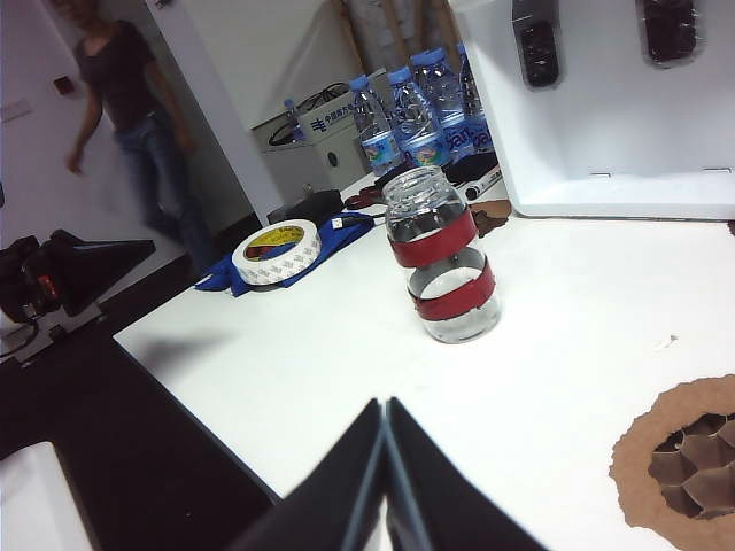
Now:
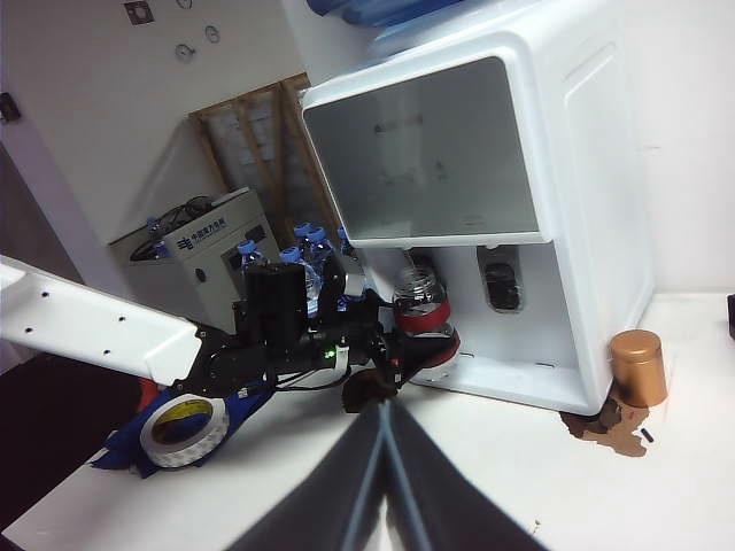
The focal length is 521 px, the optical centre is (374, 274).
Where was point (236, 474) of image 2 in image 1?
[317, 293]
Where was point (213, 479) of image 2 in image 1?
[295, 296]
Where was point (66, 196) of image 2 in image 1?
[214, 80]
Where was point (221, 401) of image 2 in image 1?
[313, 225]
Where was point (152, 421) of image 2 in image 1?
[246, 243]
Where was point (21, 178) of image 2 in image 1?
[177, 64]
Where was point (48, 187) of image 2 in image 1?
[199, 71]
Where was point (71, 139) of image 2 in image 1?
[218, 21]
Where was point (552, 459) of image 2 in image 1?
[712, 276]
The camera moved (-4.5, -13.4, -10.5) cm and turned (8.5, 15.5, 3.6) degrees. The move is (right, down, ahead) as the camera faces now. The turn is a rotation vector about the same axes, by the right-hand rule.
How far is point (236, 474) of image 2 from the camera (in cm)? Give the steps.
Match in image 1: (317, 293)
Lens distortion: small
With the camera's turn undone = (317, 293) rotated by (-8.5, -15.5, -3.6) degrees = (168, 385)
Disparity in y = 385 − 474 = -89 px
Pixels from centre = 385 − 274 = 111 px
Depth = (focal length × move down − pixels from centre × move ahead) ÷ disparity = (521 × (-13.4) − 111 × (-10.5)) ÷ (-89) = (-6981.4 − (-1165.5)) ÷ (-89) = -5815.9 ÷ (-89) = 65.3 cm
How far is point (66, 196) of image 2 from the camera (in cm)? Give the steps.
Match in image 1: (214, 80)
Lens distortion: small
With the camera's turn undone = (214, 80) rotated by (-8.5, -15.5, -3.6) degrees = (42, 161)
Disparity in y = 161 − 196 = -35 px
Pixels from centre = 161 − 274 = -113 px
Depth = (focal length × move down − pixels from centre × move ahead) ÷ disparity = (521 × (-13.4) − (-113) × (-10.5)) ÷ (-35) = (-6981.4 − 1186.5) ÷ (-35) = -8167.9 ÷ (-35) = 233.4 cm
